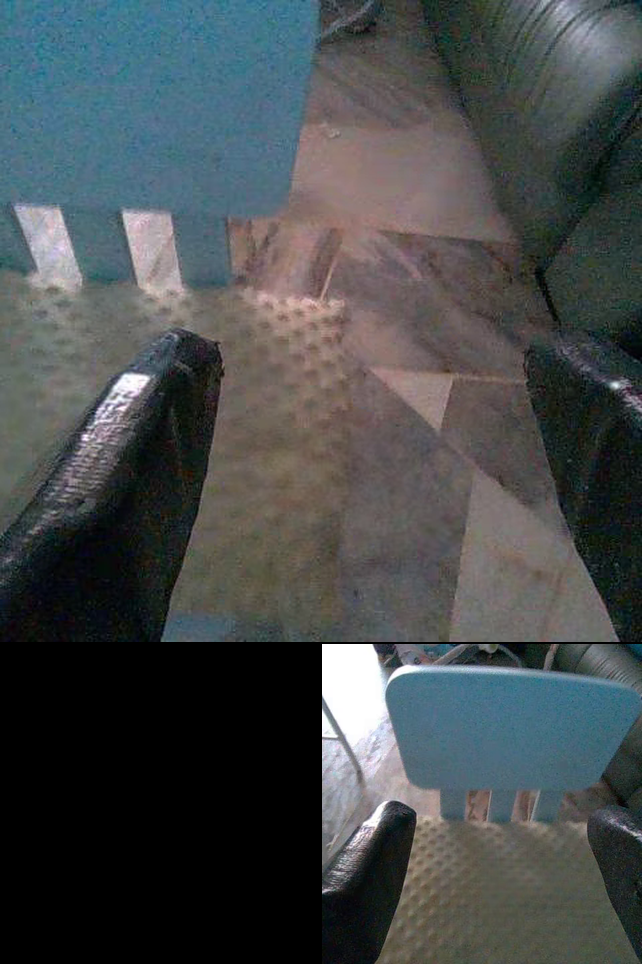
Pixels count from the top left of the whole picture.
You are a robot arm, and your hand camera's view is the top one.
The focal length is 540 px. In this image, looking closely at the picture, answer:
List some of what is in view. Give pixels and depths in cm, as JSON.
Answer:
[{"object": "marble floor", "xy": [412, 443], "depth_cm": 82.6}, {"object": "marbled beige floor", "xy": [441, 347], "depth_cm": 92.1}]

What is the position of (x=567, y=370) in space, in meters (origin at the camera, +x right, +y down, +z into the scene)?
(0.040, 0.008, 0.086)

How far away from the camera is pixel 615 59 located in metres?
0.651

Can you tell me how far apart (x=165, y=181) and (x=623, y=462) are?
1.306 feet

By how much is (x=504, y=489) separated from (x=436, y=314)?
312 mm

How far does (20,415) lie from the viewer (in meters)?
0.377

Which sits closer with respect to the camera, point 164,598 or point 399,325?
point 164,598

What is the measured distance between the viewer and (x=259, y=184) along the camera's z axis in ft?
1.361

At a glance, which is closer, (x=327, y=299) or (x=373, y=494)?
(x=373, y=494)

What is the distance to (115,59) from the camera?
0.351 meters

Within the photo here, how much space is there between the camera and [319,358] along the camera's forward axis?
1.435ft

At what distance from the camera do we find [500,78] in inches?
35.52

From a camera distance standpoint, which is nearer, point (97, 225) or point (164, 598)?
point (164, 598)

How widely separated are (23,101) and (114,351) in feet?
0.605

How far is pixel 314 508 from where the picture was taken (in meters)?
0.367

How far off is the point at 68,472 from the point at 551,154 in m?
0.832

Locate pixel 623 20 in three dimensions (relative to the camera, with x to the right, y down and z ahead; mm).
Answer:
(381, -377, 667)

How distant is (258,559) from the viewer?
0.348m
